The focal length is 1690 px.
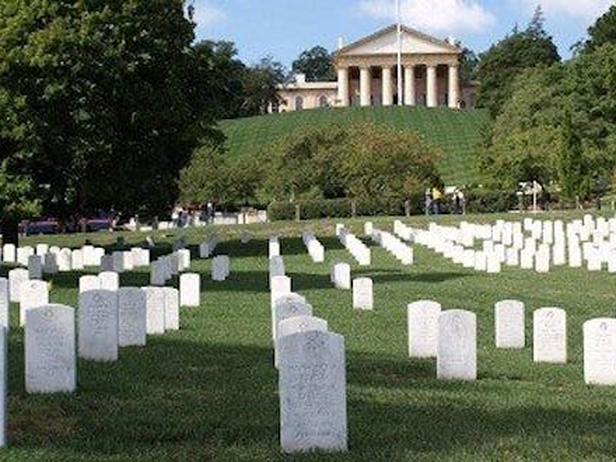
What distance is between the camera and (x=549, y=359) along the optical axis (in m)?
18.1

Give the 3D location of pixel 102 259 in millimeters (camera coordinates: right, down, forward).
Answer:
(-4320, 605, 35923)

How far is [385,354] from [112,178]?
2654cm

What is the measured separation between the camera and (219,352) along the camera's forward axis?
59.3 ft

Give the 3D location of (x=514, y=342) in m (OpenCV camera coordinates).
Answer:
(2.44, 1.31, 19.92)

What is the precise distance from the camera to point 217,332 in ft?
68.8

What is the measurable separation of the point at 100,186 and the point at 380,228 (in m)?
18.1

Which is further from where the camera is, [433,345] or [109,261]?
[109,261]

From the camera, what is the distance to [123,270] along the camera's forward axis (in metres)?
36.5

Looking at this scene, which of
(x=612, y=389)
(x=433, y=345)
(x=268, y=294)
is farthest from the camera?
(x=268, y=294)

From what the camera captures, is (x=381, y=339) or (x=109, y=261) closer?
(x=381, y=339)

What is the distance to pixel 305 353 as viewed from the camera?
11.0m

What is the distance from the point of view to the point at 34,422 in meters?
12.3

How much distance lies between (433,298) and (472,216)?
40942 millimetres

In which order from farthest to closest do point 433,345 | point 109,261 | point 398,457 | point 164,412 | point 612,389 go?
point 109,261
point 433,345
point 612,389
point 164,412
point 398,457

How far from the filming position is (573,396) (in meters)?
14.7

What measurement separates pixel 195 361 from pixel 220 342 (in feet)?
8.20

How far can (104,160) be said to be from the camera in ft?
142

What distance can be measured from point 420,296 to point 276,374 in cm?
1353

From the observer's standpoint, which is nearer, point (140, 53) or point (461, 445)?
point (461, 445)

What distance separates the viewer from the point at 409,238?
53476 millimetres

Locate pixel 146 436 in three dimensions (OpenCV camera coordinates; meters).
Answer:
(-1.12, 1.42, 11.77)

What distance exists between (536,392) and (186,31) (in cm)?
3296
